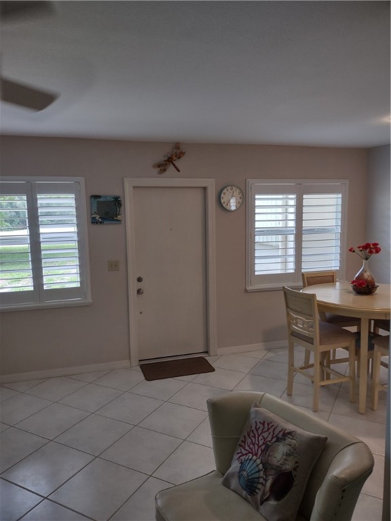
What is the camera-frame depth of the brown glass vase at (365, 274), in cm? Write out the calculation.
Edges: (365, 260), (365, 282)
Real span across the view ~ 20.8 cm
Span in the image = 282 - 260 = 22 px
Focal length ~ 390 px
Depth = focal length * real span / span in the image = 390 * 20.8 / 22 = 368.7 cm
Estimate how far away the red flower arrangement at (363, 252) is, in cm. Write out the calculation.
Edges: (350, 252), (379, 244)
Real span across the view ~ 28.1 cm
Span in the image = sqrt((379 - 350)**2 + (252 - 244)**2) = 30 px
Depth = focal length * real span / span in the image = 390 * 28.1 / 30 = 365.3 cm
